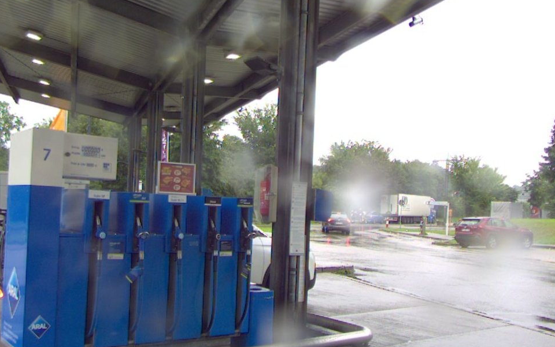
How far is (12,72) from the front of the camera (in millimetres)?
19812

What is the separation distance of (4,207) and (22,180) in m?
0.58

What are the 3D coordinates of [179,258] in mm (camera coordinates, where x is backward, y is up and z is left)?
(-5275, -773, 929)

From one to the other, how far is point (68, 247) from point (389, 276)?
366 inches

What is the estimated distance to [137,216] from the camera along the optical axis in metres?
4.97

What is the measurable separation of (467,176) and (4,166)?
3282 inches

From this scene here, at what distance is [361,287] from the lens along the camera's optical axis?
1057 cm

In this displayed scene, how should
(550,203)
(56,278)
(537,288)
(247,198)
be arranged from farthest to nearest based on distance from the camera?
(550,203) → (537,288) → (247,198) → (56,278)

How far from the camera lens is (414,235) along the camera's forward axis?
39277 millimetres

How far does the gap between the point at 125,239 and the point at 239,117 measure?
59.9m

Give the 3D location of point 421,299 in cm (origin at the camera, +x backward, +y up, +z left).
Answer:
(-953, -197, -229)

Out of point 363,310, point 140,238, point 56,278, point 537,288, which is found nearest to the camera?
point 56,278

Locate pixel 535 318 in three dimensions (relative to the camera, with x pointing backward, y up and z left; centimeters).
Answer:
(-841, -196, -352)

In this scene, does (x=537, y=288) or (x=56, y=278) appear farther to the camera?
(x=537, y=288)

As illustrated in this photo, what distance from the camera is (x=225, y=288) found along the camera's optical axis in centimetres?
561

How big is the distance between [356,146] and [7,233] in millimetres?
74719

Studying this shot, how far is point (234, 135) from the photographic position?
66.5 m

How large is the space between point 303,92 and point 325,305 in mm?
3346

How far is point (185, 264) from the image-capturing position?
5.33 m

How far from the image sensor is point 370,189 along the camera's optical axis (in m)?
79.7

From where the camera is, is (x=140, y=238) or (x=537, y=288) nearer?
(x=140, y=238)

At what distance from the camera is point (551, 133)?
50392mm

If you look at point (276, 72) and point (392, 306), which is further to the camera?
point (392, 306)
